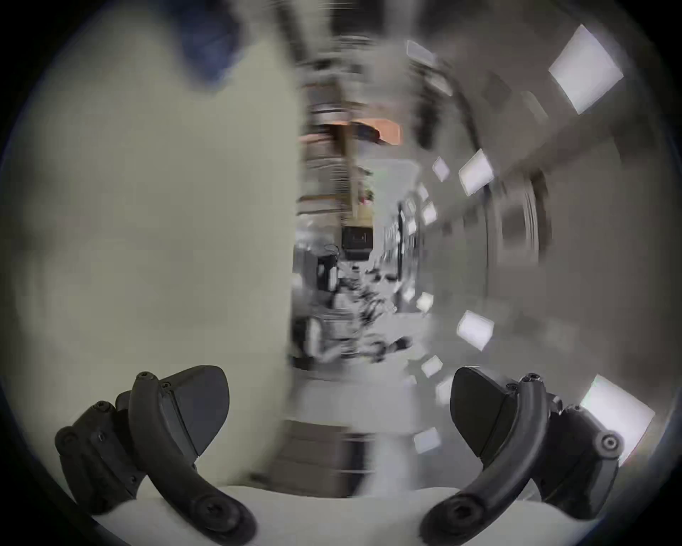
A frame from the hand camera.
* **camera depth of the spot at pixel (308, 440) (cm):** 78.5
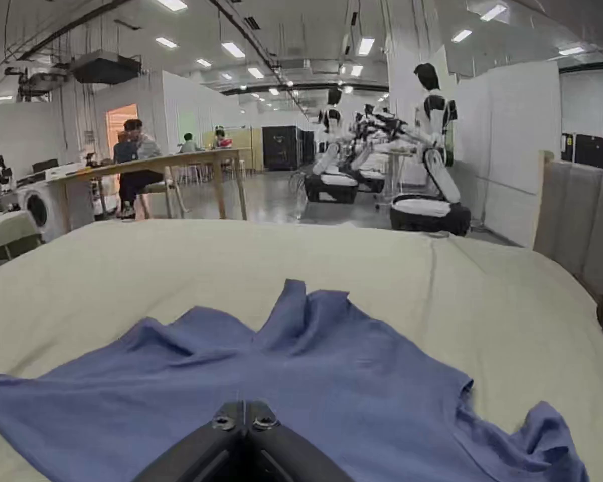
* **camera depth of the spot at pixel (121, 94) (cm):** 591.2
